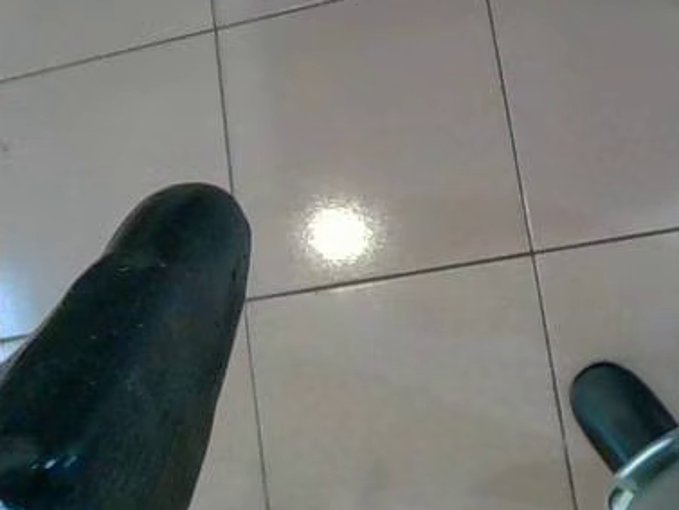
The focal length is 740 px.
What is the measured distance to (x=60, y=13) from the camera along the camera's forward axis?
86.2cm

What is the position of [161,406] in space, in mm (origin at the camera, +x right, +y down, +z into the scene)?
(-17, 14, 74)

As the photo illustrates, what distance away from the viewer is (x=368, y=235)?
0.716 metres

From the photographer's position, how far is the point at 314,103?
740 millimetres

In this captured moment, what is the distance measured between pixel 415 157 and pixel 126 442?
0.649m

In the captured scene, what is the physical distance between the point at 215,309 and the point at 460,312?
60.7cm

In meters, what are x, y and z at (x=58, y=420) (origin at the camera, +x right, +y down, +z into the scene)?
(-0.022, 0.013, 0.063)

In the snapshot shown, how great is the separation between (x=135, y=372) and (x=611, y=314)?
2.059ft

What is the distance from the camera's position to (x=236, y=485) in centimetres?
75.8

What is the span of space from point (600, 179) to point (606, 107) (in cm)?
6.7

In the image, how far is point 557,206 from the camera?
653mm

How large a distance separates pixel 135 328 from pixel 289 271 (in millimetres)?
673

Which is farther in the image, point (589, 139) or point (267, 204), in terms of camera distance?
point (267, 204)

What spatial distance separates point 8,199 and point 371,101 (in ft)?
1.436

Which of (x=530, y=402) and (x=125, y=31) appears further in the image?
(x=125, y=31)

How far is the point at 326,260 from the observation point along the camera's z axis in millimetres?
730

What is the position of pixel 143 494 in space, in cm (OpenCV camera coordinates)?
(-1.8, 2.2, 7.2)

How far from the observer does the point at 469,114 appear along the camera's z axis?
68.3cm

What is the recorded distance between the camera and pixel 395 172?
0.707 metres

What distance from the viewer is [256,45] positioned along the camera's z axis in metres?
0.767

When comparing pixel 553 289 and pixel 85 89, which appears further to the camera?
pixel 85 89
